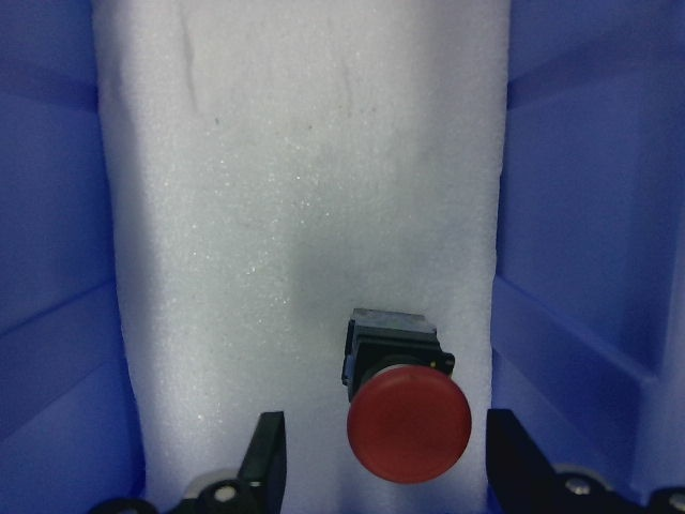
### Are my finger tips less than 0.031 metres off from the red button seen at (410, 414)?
Yes

